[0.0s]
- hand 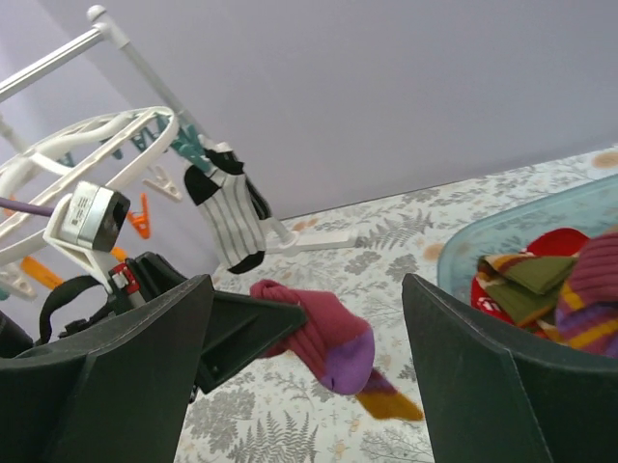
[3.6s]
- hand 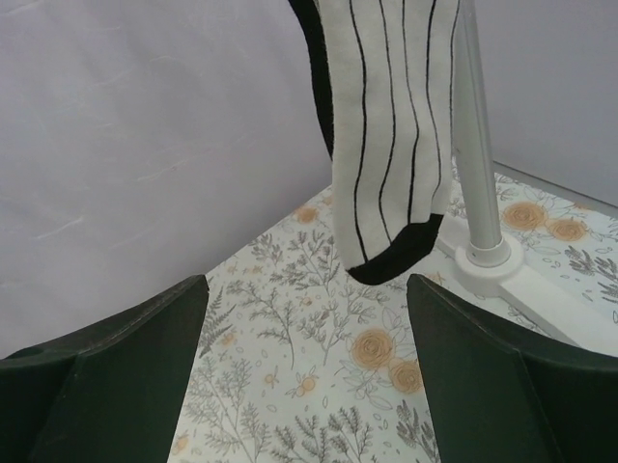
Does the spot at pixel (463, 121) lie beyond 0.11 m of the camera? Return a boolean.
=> true
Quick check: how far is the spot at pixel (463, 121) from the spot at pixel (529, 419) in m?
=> I'd say 0.208 m.
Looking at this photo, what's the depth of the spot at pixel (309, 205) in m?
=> That's 0.529 m.
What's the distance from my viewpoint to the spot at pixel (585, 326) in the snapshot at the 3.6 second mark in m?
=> I'd say 0.266 m.
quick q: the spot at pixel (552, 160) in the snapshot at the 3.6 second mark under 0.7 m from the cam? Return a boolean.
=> true
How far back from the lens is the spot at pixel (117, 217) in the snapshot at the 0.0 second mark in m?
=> The spot at pixel (117, 217) in the snapshot at the 0.0 second mark sits about 0.258 m away.
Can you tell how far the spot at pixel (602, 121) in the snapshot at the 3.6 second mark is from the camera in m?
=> 0.327 m or so.
